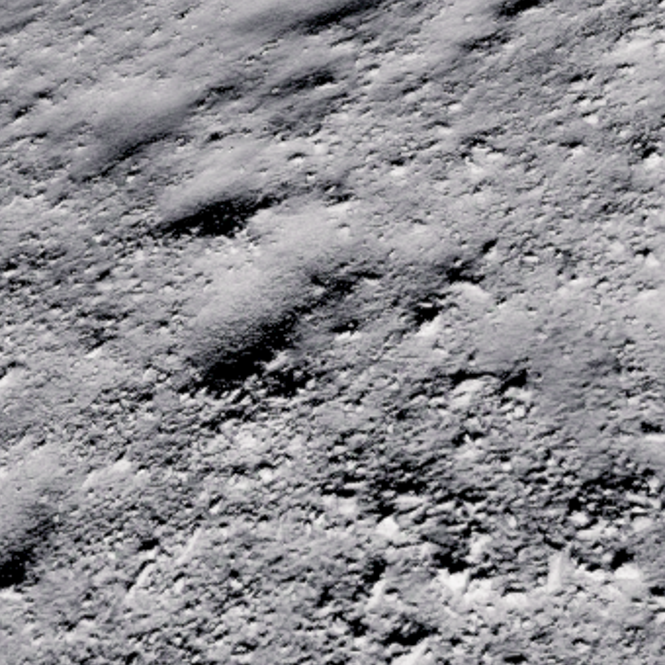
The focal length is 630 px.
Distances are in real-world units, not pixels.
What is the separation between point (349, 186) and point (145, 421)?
1623mm

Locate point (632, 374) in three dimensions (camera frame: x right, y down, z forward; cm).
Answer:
(114, 16, 237)

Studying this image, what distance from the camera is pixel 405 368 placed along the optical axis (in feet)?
8.81

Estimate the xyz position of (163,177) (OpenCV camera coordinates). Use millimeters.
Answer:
(-1086, -1003, 3998)

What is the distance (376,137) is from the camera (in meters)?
3.57

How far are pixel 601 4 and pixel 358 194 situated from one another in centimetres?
183

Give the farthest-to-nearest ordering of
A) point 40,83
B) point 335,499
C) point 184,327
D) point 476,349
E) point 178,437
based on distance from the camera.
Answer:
point 40,83 > point 184,327 > point 178,437 > point 476,349 > point 335,499

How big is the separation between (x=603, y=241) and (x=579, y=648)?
1.63 m

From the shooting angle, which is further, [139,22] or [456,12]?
[139,22]

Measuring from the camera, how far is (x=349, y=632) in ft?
7.18

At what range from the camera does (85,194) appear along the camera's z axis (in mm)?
4155

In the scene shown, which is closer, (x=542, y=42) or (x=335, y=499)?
(x=335, y=499)

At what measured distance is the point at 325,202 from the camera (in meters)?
3.40

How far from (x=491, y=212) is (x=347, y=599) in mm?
1853

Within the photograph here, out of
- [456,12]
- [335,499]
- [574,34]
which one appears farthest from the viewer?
[456,12]

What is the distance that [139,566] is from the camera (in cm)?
257

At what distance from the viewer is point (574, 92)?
3.29 metres

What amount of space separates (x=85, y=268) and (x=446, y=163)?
2182 mm

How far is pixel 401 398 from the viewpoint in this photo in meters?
2.61

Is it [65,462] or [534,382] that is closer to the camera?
[534,382]

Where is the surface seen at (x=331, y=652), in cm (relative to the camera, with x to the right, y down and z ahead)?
(0, 109, 217)

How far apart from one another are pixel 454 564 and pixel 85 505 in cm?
164

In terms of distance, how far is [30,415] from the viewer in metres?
3.20
